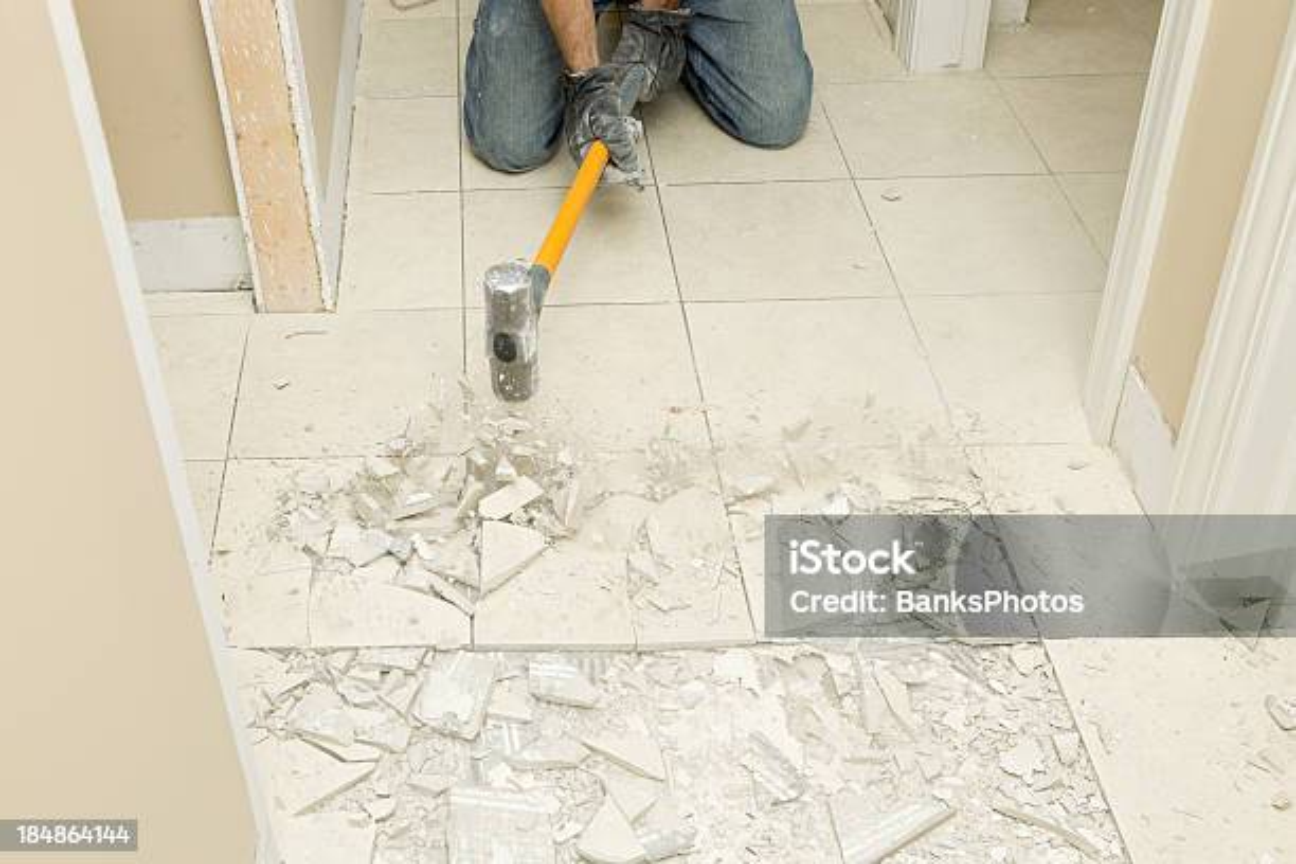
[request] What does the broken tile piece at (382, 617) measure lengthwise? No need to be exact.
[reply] 19 cm.
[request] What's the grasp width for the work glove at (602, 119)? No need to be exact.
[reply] 11 cm.
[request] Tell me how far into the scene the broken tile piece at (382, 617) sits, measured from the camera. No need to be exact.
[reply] 274 cm.
